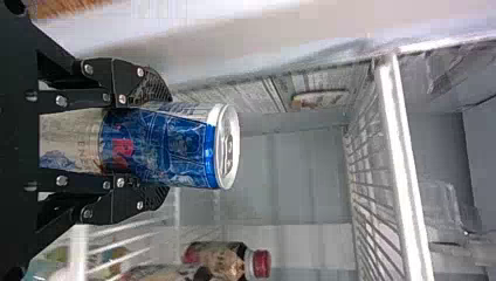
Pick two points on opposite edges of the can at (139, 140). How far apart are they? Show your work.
Actual span ≈ 3.7 cm
Opposite edges: (138, 175), (141, 107)
Apparent span = √((141 − 138)² + (175 − 107)²) = 68 px
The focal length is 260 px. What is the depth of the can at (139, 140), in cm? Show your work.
Distance = focal length × actual span / apparent span = 260 × 3.7 / 68 = 14.1 cm
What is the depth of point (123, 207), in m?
0.131
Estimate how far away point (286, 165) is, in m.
0.539
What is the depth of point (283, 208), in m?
0.528
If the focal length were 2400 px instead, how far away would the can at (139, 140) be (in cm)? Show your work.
Distance = focal length × actual span / apparent span = 2400 × 3.7 / 68 = 130.6 cm
